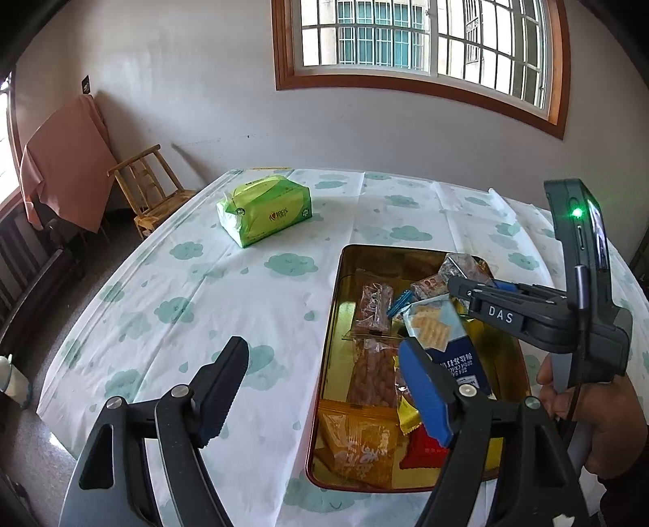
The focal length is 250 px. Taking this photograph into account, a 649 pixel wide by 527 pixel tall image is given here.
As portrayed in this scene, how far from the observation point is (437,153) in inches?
40.71

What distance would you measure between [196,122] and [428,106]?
1.276 metres

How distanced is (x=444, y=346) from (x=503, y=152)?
128.4 cm

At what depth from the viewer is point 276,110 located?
1.059 m

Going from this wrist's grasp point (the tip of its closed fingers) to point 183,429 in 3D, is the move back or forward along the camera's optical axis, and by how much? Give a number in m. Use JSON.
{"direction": "back", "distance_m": 0.077}

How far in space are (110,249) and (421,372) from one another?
2.265m

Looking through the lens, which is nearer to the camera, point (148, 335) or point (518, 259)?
point (148, 335)

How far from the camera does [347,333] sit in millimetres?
232

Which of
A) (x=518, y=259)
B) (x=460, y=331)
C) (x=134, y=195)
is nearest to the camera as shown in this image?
(x=460, y=331)

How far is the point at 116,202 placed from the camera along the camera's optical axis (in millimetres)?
1708

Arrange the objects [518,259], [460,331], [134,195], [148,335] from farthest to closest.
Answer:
[134,195] > [518,259] > [148,335] > [460,331]

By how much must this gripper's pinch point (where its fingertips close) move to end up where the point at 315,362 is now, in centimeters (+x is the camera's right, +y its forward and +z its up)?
(-0.8, 9.8, -4.8)

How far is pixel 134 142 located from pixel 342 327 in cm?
205.0

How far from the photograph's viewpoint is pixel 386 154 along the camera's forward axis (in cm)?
110.8

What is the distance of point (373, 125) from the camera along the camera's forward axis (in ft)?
3.368

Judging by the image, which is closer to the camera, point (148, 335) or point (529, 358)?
point (529, 358)

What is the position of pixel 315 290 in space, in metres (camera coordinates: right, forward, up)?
(-0.010, 0.297, -0.018)

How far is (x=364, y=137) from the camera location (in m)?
1.076

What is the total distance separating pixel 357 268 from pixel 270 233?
0.518ft

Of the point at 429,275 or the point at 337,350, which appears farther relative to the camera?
the point at 429,275

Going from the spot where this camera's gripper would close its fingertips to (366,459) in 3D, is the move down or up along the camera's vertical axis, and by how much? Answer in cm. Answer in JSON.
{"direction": "down", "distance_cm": 8.7}

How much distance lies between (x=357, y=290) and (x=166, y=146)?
68.07 inches

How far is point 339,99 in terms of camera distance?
3.194 ft

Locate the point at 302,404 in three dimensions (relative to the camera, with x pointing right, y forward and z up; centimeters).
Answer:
(-1.8, 19.7, -11.3)

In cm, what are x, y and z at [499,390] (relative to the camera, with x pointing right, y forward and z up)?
(17.3, 18.1, -11.4)

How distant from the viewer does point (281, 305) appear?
281 mm

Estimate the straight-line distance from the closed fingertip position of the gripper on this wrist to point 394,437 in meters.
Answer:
0.096
